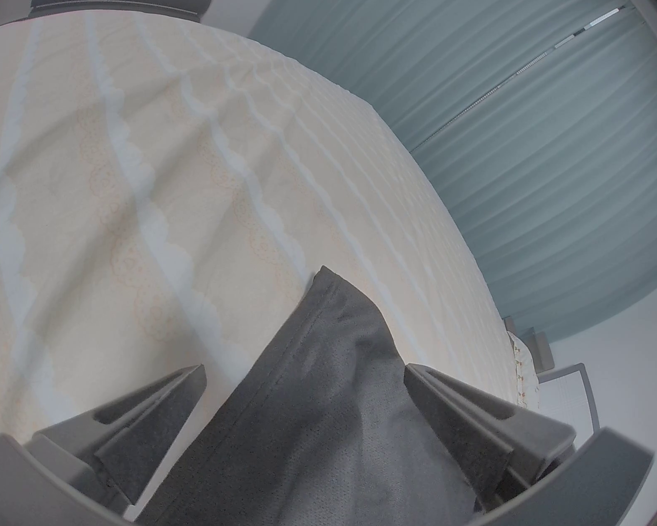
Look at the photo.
Q1. Say the depth of the spot at pixel [406, 238].
A1. approx. 33.1cm

Q2. Find the distance between the spot at pixel [265, 437] and the camera.
A2. approx. 8.1cm

Q3. which is deeper the spot at pixel [371, 314] or the spot at pixel [285, 383]
A3. the spot at pixel [371, 314]

Q4. Along the viewing direction, how far away is the spot at pixel [164, 176]?
A4. approx. 10.1cm

Q5. nearer the camera? the spot at pixel [304, 221] or the spot at pixel [330, 129]
A5. the spot at pixel [304, 221]

Q6. Estimate the true distance between the spot at pixel [406, 238] and the spot at pixel [265, 437].
A6. approx. 31.4cm

